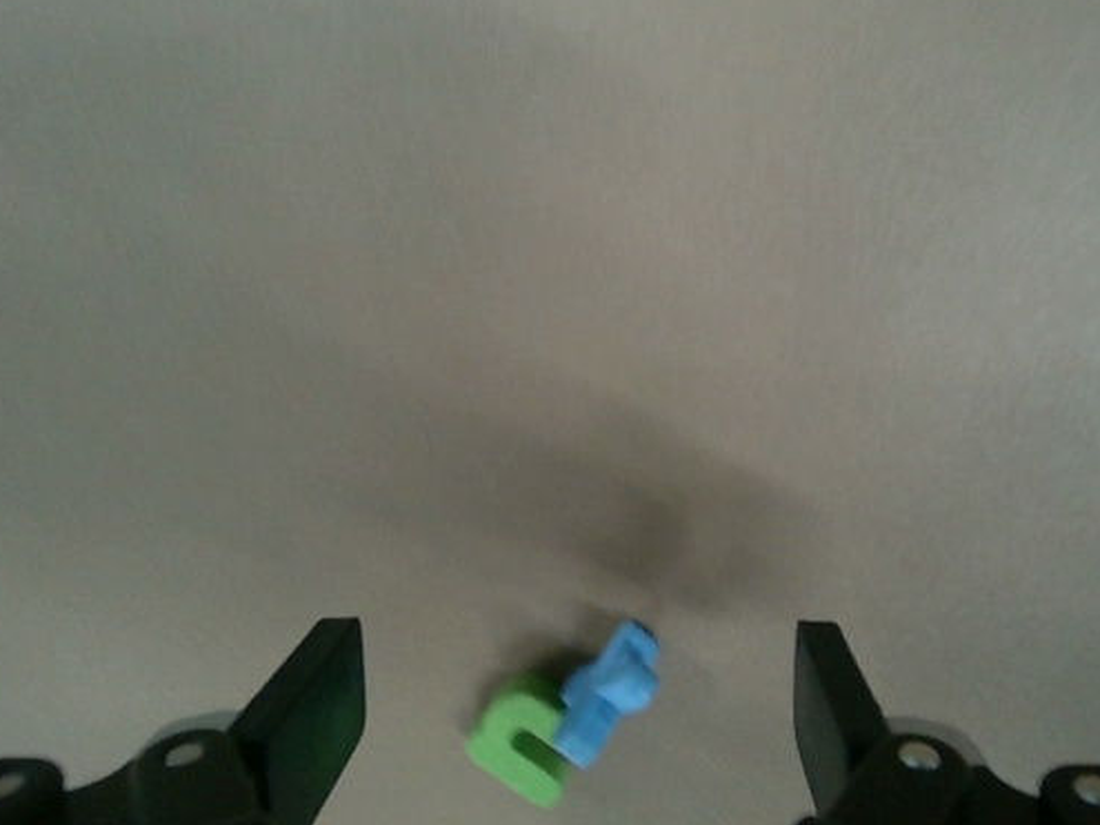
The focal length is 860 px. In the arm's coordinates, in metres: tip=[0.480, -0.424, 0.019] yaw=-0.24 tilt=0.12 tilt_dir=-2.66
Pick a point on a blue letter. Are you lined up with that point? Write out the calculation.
Blue letter: at (612, 690)
Spot straight below the gripper: (593, 621)
Error right in the picture ≈ 0.006 m
Error up in the picture ≈ -0.008 m
Picture right, in the arm's axes = (cos(yaw), sin(yaw)) = (cos(-0.24), sin(-0.24)) = (0.971, -0.238)
Picture up, in the arm's axes = (-sin(yaw), cos(yaw)) = (0.238, 0.971)
Move = error right × picture right + error up × picture up = 0.006 × (0.971, -0.238) + (-0.008) × (0.238, 0.971) = (0.004, -0.009) m
Target = tip + move = (0.480, -0.424) + (0.004, -0.009) = (0.484, -0.433) m
Length of the move = √(0.004² + (-0.009)²) = 0.010 m
Lined up (within 0.02 m)? 0.010 < 0.02, so yes
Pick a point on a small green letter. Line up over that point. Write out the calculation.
Small green letter: at (514, 743)
Spot straight below the gripper: (593, 621)
Error right in the picture ≈ -0.017 m
Error up in the picture ≈ -0.027 m
Picture right, in the arm's axes = (cos(yaw), sin(yaw)) = (cos(-0.24), sin(-0.24)) = (0.971, -0.238)
Picture up, in the arm's axes = (-sin(yaw), cos(yaw)) = (0.238, 0.971)
Move = error right × picture right + error up × picture up = -0.017 × (0.971, -0.238) + (-0.027) × (0.238, 0.971) = (-0.023, -0.022) m
Target = tip + move = (0.480, -0.424) + (-0.023, -0.022) = (0.457, -0.446) m
Length of the move = √((-0.023)² + (-0.022)²) = 0.032 m
Lined up before moving (within 0.02 m)? 0.032 ≥ 0.02, so no
